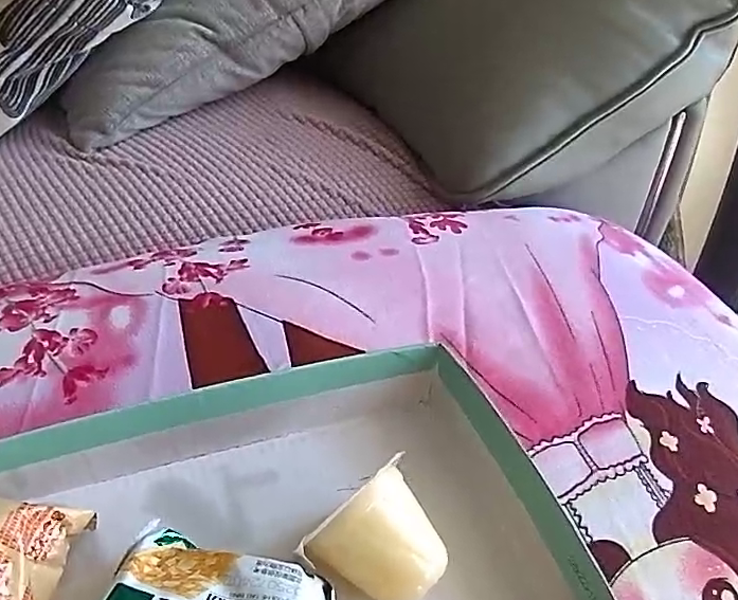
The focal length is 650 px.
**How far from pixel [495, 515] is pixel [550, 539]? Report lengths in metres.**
0.025

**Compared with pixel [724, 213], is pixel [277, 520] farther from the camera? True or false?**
False

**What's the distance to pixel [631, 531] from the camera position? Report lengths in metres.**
0.228

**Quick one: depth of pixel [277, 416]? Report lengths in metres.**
0.245

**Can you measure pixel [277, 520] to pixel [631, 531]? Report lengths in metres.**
0.137

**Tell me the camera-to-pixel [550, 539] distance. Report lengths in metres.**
0.204

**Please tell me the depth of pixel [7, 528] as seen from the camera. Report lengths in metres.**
0.166

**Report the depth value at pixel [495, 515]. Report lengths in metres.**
0.223

